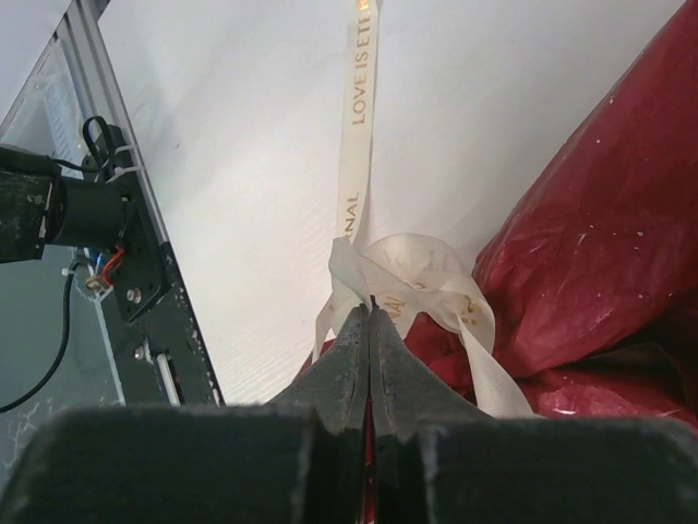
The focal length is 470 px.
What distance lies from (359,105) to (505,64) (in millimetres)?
100

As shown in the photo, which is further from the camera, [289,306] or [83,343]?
[83,343]

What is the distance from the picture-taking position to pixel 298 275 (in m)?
0.340

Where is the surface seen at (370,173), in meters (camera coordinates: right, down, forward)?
(0.014, -0.058, 0.308)

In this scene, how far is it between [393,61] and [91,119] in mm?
357

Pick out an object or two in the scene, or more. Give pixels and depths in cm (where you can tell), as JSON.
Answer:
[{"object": "paper", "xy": [672, 219], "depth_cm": 14.8}, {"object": "ribbon", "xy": [421, 268]}]

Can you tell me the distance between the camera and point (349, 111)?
12.70 inches

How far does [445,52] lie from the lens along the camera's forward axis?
28.1 centimetres

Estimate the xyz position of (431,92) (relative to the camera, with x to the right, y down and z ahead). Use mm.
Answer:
(51, -104, 285)

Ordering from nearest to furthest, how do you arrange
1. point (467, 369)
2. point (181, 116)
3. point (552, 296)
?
point (552, 296) → point (467, 369) → point (181, 116)

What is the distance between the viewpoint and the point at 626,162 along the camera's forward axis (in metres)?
0.154

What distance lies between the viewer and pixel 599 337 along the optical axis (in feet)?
0.580

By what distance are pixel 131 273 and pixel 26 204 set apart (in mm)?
107

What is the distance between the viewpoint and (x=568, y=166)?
0.171 meters

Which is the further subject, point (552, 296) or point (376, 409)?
point (552, 296)

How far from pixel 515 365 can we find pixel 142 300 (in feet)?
1.153

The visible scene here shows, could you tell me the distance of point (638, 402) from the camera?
17.3cm

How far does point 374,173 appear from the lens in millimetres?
307
